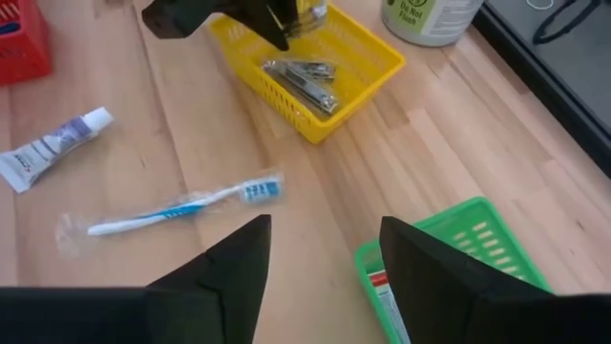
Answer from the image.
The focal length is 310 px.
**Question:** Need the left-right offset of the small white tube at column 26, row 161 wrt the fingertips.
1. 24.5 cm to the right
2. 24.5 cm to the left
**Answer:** 2

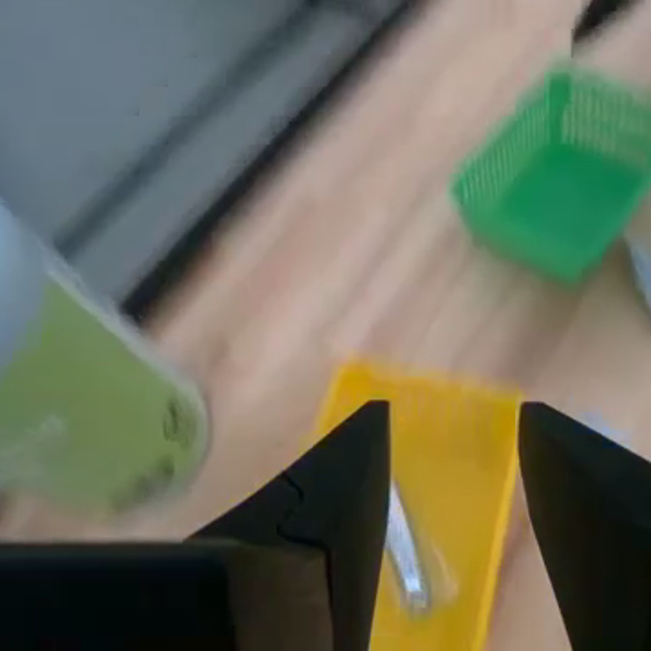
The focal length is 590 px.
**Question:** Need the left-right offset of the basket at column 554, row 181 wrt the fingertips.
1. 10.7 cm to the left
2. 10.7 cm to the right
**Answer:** 2

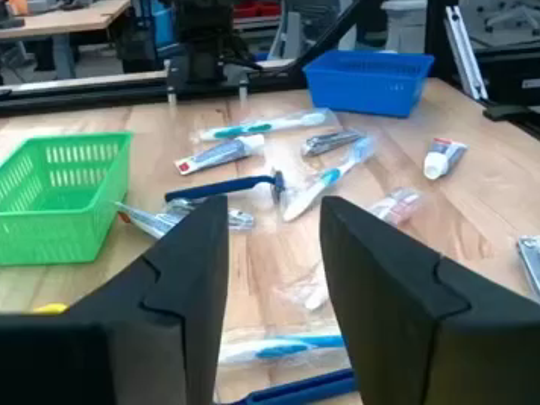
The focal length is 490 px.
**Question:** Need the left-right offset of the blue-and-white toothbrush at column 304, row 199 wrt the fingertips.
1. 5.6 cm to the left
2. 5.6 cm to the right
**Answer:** 2

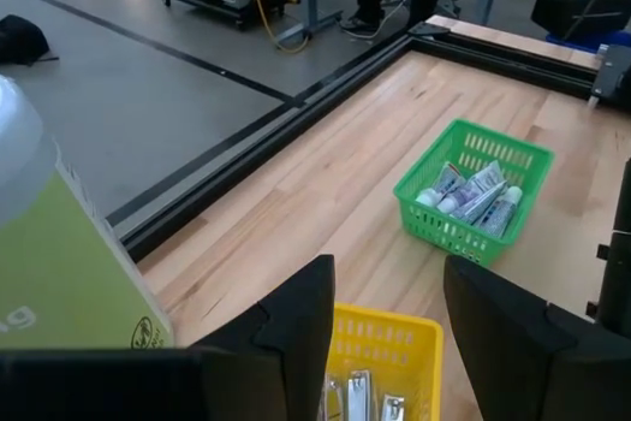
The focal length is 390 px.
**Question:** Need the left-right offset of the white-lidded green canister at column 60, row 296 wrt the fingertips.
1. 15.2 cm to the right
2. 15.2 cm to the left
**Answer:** 2

